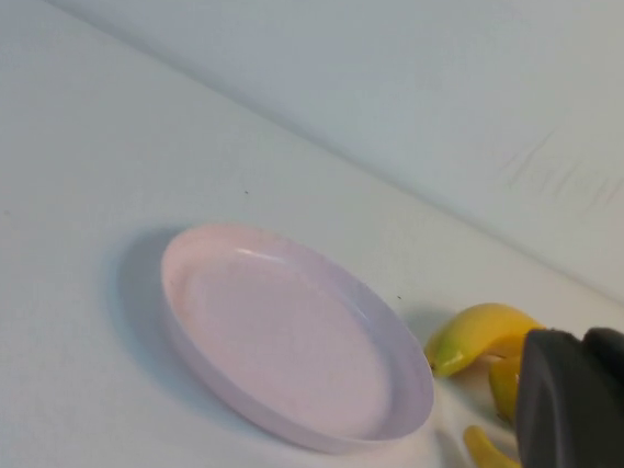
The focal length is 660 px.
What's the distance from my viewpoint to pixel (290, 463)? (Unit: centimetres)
~32.5 cm
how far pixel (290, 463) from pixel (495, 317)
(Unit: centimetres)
~23.1 cm
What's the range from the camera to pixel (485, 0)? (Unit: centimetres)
~69.6 cm
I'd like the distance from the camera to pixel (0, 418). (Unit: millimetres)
~266 mm
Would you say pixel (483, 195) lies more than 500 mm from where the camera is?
yes
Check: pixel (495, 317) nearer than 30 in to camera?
yes
